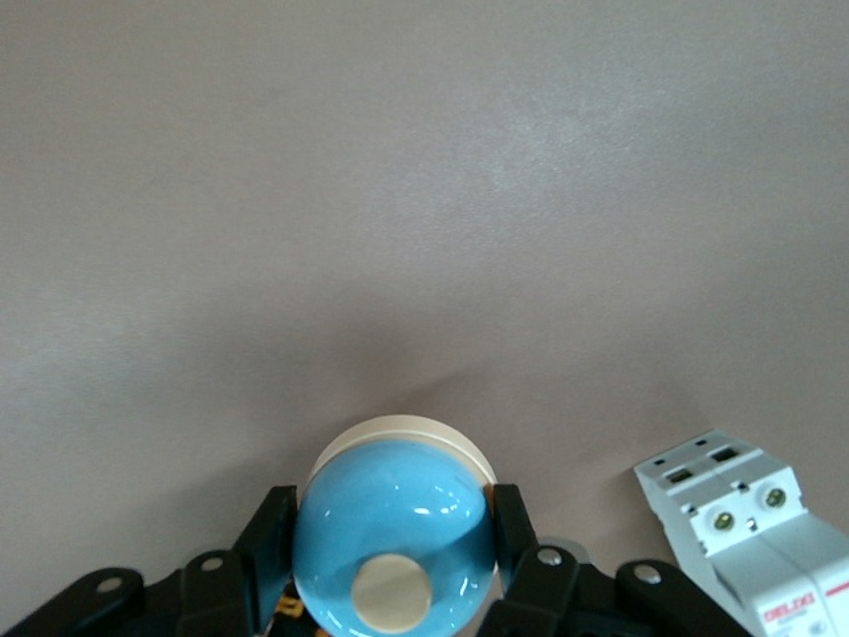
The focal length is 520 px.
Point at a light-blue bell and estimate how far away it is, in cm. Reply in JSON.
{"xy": [389, 518], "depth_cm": 12.7}
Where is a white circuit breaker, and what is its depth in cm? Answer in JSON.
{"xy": [742, 532], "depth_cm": 16.0}
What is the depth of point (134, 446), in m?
0.196
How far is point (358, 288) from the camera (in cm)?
19.1
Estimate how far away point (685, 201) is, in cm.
19.1
